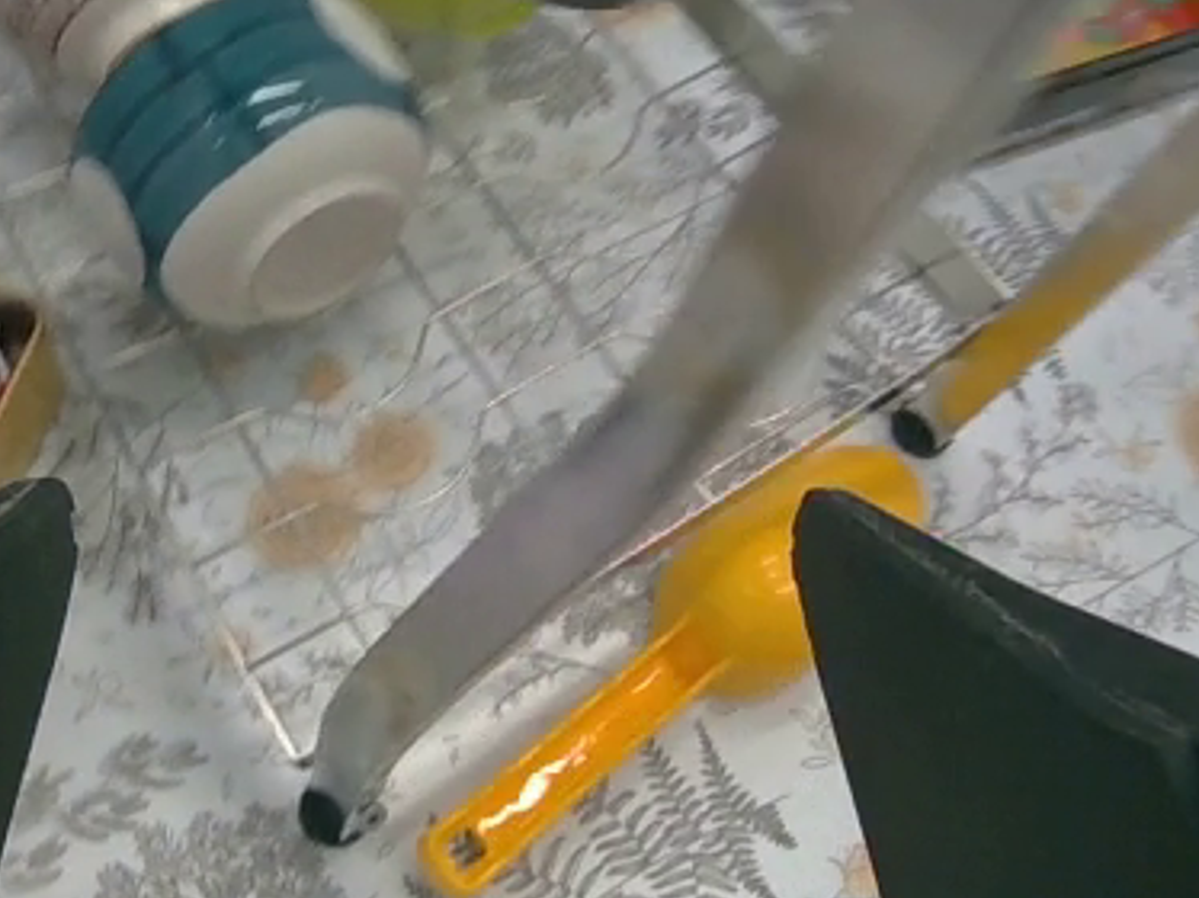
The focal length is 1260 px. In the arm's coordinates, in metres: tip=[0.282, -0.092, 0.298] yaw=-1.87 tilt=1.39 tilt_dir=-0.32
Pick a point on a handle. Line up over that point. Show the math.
Handle: at (543, 784)
Where the gripper would land: (329, 854)
Gap right in the image ≈ 0.064 m
Gap up in the image ≈ 0.020 m
Image right, in the arm's axes = (cos(yaw), sin(yaw)) = (cos(-1.87), sin(-1.87)) = (-0.295, -0.956)
Image up, in the arm's axes = (-sin(yaw), cos(yaw)) = (0.956, -0.295)
Move = gap right * image right + gap up * image up = 0.064 * (-0.295, -0.956) + 0.020 * (0.956, -0.295) = (0.000, -0.067) m
Goal = tip + move = (0.282, -0.092) + (0.000, -0.067) = (0.282, -0.159) m
Distance to move = sqrt(0.000^2 + (-0.067)^2) = 0.067 m
Lined up before moving (within 0.02 m)? 0.067 >= 0.02, so no
